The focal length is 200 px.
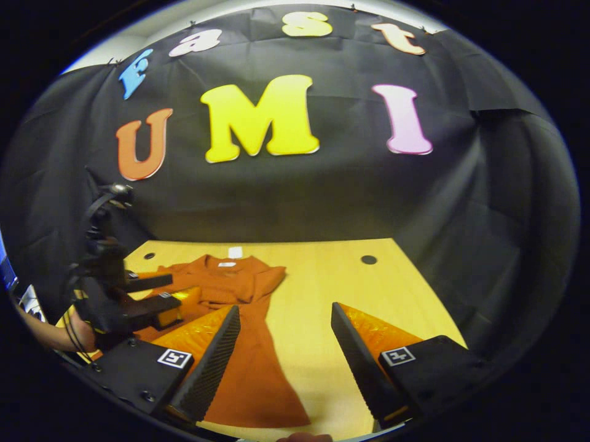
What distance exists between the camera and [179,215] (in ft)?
2.242

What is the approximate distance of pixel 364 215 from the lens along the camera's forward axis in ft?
2.150

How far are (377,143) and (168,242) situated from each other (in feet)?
3.122

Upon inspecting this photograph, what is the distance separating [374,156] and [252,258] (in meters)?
0.540

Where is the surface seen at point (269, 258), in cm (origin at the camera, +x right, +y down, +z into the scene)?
(-8.3, 13.9, 63.1)

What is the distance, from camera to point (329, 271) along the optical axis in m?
0.533

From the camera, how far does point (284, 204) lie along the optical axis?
645mm

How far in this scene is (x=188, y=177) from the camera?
23.95 inches

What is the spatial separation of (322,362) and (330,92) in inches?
29.69

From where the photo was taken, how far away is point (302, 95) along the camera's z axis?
1.568ft

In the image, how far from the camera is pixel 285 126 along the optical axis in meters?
0.523

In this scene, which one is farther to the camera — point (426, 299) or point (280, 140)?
point (280, 140)

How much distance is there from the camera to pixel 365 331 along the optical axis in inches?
3.82

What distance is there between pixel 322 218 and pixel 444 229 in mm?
526

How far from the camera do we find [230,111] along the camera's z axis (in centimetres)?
50.9

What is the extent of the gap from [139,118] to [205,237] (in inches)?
26.54

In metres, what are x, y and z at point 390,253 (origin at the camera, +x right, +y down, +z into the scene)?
(0.320, 0.120, 0.595)

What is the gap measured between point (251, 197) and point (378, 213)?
0.444 meters

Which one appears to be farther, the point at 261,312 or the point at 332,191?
the point at 332,191

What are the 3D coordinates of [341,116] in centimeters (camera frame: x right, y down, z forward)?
(14.2, -35.3, 50.1)

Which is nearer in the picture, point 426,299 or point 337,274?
point 426,299
